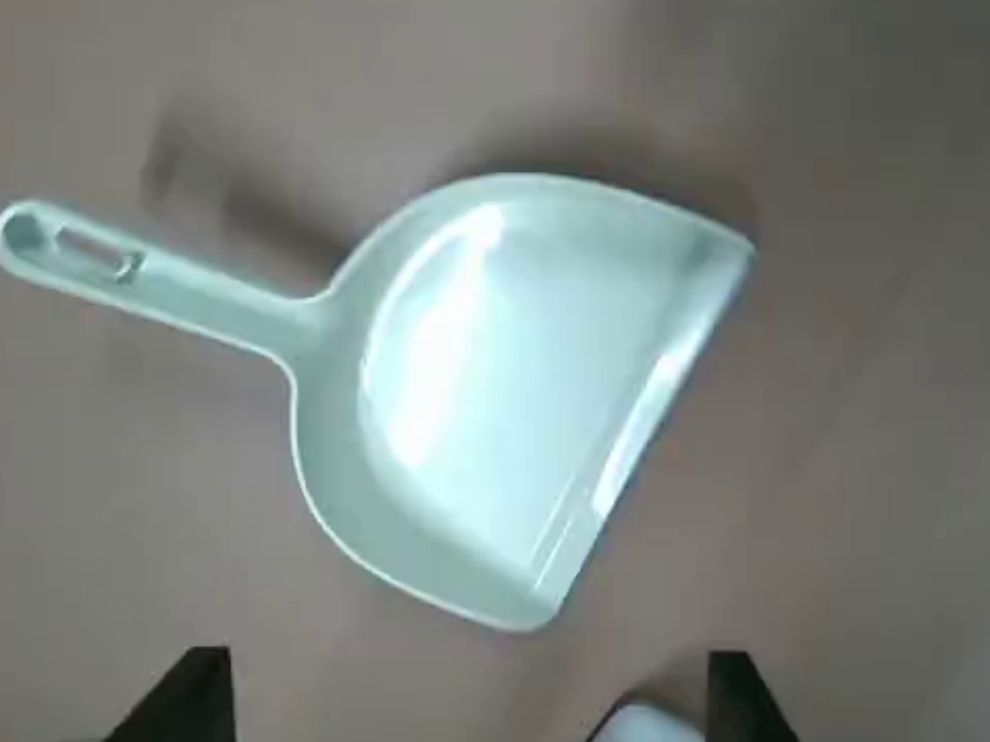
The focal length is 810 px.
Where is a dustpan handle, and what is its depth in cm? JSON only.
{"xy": [53, 248], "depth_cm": 33.2}
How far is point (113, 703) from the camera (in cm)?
50.2
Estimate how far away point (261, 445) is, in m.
0.441
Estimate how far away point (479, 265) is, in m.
0.400
